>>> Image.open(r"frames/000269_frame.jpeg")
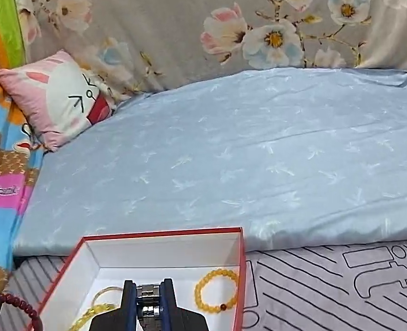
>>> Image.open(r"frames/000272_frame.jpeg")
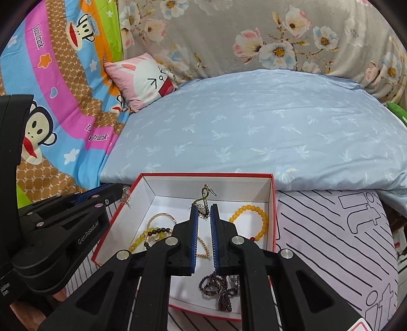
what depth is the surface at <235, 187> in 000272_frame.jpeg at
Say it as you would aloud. Twenty-four centimetres.
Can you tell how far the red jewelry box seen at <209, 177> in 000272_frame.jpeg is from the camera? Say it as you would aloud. Twenty-four centimetres.
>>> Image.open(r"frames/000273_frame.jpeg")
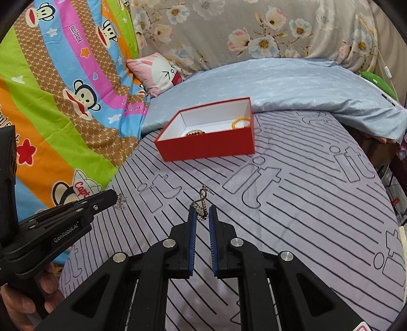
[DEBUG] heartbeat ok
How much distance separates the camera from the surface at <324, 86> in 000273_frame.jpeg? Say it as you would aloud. Forty-five centimetres.
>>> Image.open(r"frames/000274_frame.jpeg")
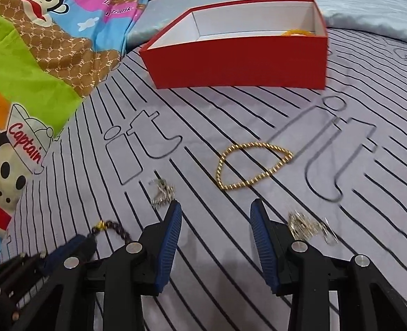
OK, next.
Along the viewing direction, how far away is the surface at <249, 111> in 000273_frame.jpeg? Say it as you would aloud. Forty-four centimetres.
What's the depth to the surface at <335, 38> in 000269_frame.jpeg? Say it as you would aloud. Ninety-two centimetres.
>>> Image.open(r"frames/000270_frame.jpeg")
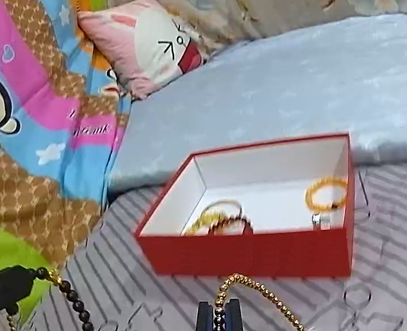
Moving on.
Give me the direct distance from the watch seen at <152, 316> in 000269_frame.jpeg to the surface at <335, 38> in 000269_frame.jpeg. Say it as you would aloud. One hundred ten centimetres.
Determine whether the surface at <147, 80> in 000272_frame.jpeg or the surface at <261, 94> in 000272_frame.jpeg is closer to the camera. The surface at <261, 94> in 000272_frame.jpeg.
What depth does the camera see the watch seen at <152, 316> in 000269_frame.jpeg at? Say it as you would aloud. Eleven centimetres.
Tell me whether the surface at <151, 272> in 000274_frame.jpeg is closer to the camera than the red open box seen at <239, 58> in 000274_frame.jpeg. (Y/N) Y.
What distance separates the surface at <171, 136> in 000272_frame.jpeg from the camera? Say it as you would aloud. Forty-two centimetres.
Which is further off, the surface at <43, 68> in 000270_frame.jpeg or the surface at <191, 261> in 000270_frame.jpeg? The surface at <43, 68> in 000270_frame.jpeg.
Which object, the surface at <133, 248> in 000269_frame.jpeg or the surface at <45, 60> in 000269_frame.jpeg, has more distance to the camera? The surface at <45, 60> in 000269_frame.jpeg.
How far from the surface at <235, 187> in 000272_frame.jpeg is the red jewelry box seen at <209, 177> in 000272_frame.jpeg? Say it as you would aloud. Four centimetres.
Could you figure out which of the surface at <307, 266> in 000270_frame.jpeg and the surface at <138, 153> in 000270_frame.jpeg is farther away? The surface at <138, 153> in 000270_frame.jpeg.
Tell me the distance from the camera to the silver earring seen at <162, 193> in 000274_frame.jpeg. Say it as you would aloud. Nineteen centimetres.
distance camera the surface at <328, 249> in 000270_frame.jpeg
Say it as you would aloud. Twenty-nine centimetres.
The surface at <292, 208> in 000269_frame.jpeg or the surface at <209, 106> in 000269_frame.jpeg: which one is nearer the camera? The surface at <292, 208> in 000269_frame.jpeg.
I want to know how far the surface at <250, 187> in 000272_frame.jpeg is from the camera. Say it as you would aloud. Twenty-three centimetres.
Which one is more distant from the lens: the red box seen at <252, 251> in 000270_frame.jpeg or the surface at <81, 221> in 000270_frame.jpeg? The surface at <81, 221> in 000270_frame.jpeg.
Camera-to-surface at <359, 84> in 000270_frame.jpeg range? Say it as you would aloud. Sixty-two centimetres.
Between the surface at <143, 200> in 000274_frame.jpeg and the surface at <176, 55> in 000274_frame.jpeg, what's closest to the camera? The surface at <143, 200> in 000274_frame.jpeg.
